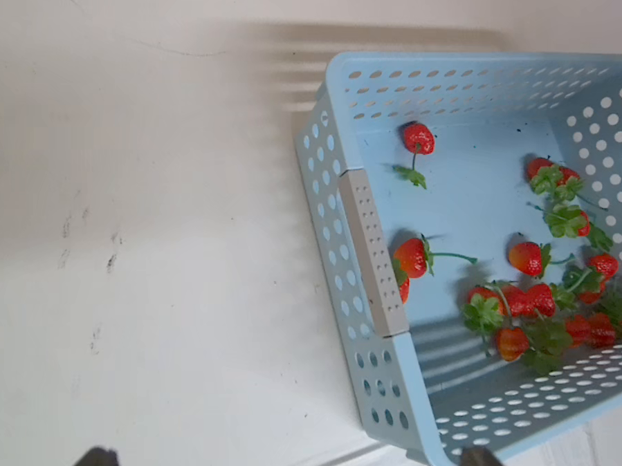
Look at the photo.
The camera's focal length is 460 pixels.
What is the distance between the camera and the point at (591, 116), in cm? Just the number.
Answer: 40.7
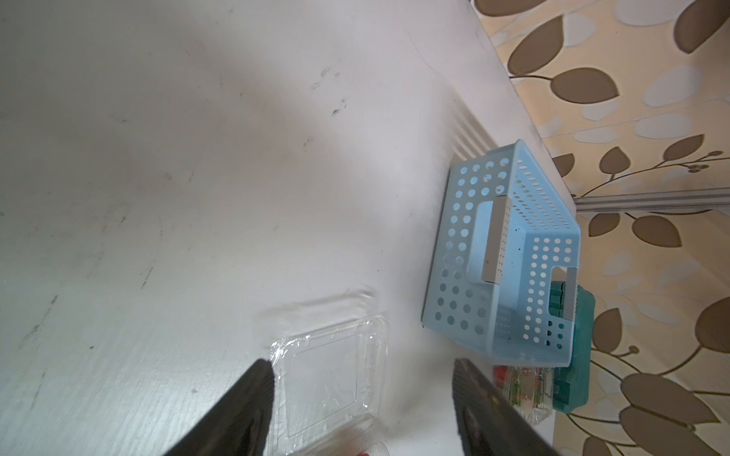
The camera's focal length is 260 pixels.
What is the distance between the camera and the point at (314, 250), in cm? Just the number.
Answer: 20.7
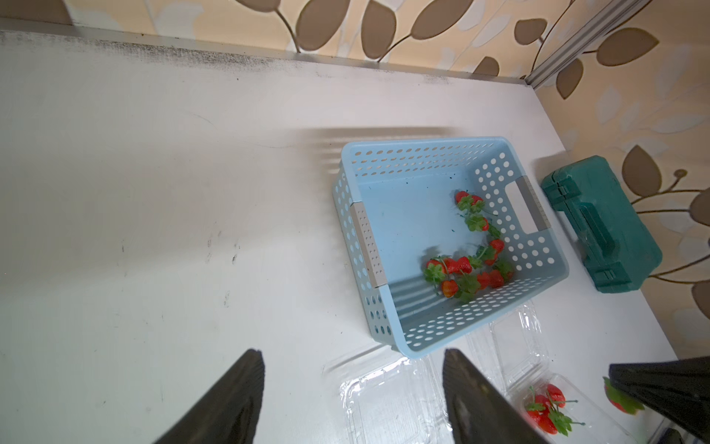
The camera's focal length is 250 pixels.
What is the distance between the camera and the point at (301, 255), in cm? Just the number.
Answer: 29.6
